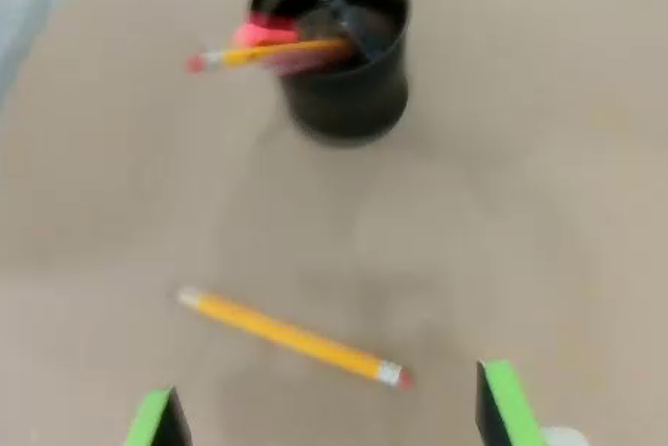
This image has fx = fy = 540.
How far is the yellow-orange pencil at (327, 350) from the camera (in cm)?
34.3
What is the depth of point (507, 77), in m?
0.342
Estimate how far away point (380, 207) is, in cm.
33.7
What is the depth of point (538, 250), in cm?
31.8
